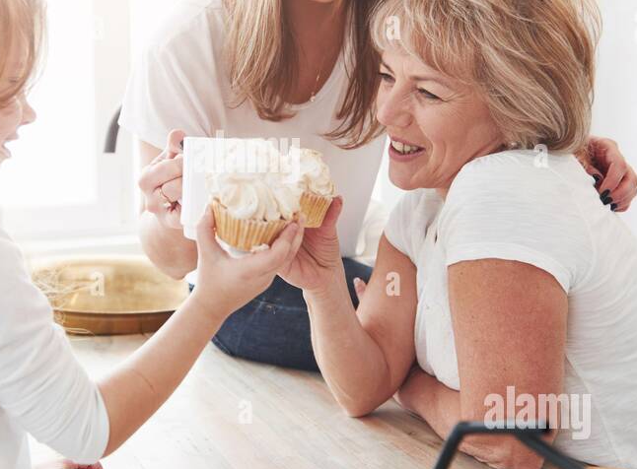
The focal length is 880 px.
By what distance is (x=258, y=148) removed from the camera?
3.54ft

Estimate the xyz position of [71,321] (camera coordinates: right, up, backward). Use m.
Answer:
(-0.54, -0.19, -1.88)

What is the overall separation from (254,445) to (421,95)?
1.87 ft

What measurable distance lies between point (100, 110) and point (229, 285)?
2036mm

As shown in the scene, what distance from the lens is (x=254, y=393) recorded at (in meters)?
1.49

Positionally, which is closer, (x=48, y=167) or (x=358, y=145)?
(x=358, y=145)

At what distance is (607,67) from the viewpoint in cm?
269

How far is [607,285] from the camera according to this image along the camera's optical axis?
3.80 feet

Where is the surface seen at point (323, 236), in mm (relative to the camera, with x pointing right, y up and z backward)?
(7, -3, -1299)

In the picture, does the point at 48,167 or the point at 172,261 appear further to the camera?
the point at 48,167

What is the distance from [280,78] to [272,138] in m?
0.13

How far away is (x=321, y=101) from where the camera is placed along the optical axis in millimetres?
1842

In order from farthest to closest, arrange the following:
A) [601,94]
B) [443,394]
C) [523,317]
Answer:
[601,94], [443,394], [523,317]

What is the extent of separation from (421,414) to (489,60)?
0.52 m

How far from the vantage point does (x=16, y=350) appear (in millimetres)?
814

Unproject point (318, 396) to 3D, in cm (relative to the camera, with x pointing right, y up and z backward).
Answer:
(0, -27, -146)

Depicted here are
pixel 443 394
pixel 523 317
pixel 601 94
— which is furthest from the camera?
pixel 601 94

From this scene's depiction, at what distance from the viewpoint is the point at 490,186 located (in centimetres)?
116

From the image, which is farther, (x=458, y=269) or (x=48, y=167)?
(x=48, y=167)

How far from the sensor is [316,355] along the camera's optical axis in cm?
140

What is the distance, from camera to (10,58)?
3.13 feet

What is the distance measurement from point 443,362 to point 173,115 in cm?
75

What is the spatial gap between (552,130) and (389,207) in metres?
1.66
